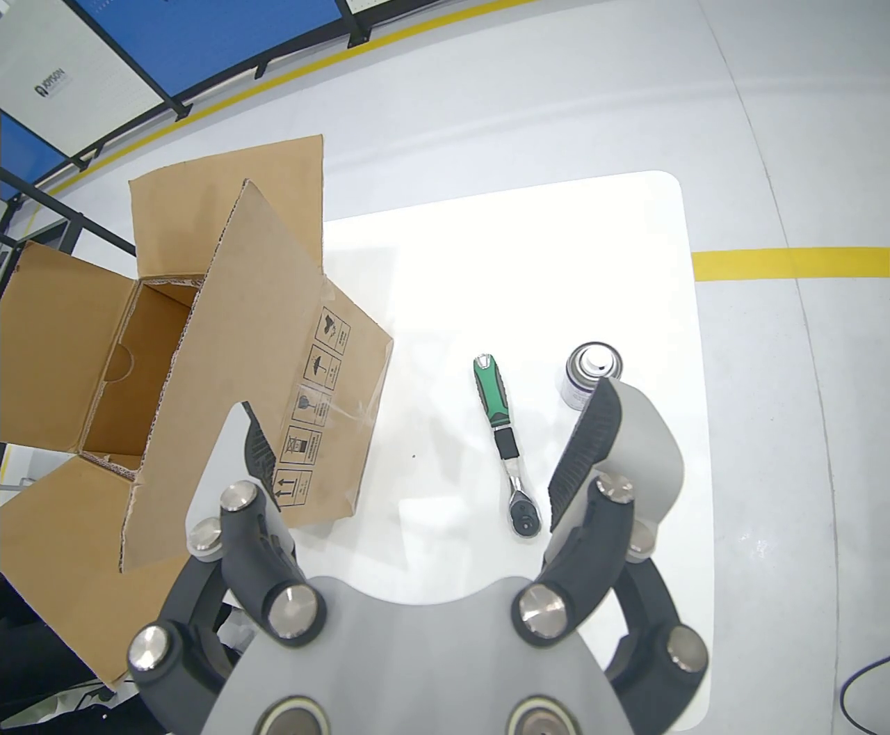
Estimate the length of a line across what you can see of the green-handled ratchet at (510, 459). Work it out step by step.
Real size ≈ 19.1 cm
Endpoints: (484, 353), (529, 537)
Size in the image = √((529 - 484)² + (537 - 353)²) = 189 px
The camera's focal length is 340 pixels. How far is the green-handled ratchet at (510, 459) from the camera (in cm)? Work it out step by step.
Distance from the camera = focal length × real size / size in the image = 340 × 19.1 / 189 = 34.4 cm
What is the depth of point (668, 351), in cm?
34.8
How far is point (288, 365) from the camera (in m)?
0.274
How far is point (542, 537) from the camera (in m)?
0.342
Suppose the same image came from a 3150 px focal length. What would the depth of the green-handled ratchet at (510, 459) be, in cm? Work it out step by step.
Distance from the camera = focal length × real size / size in the image = 3150 × 19.1 / 189 = 318.3 cm
